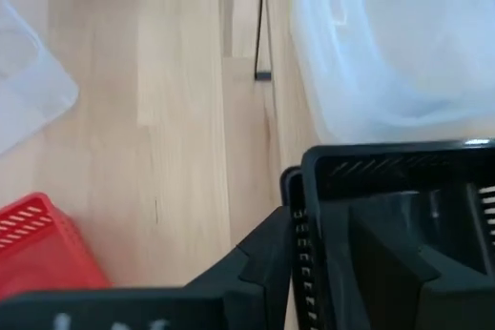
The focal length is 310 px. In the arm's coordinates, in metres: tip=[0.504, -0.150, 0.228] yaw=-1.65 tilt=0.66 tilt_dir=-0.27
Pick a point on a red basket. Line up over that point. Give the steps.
Red basket: at (40, 257)
Spot straight below the gripper: (270, 250)
Error right in the picture ≈ -0.225 m
Error up in the picture ≈ -0.009 m
Picture right, in the arm's axes = (cos(yaw), sin(yaw)) = (cos(-1.65), sin(-1.65)) = (-0.079, -0.997)
Picture up, in the arm's axes = (-sin(yaw), cos(yaw)) = (0.997, -0.079)
Move = error right * picture right + error up * picture up = -0.225 * (-0.079, -0.997) + (-0.009) * (0.997, -0.079) = (0.009, 0.225) m
Target = tip + move = (0.504, -0.150) + (0.009, 0.225) = (0.513, 0.075) m
Distance to move = sqrt(0.009^2 + 0.225^2) = 0.225 m
Lined up before moving (within 0.02 m)? 0.225 >= 0.02, so no
